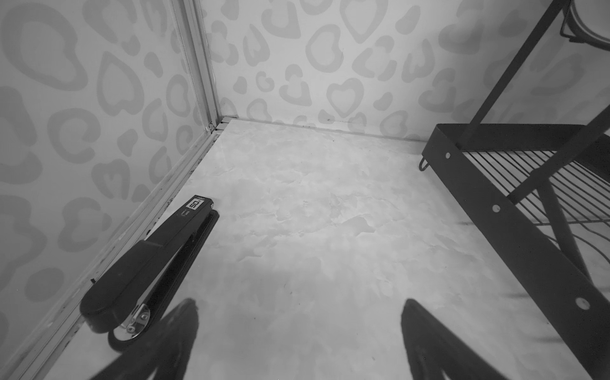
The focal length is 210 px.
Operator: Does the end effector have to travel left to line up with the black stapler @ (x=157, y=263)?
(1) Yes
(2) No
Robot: 1
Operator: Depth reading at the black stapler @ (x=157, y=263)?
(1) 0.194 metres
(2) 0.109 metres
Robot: 1
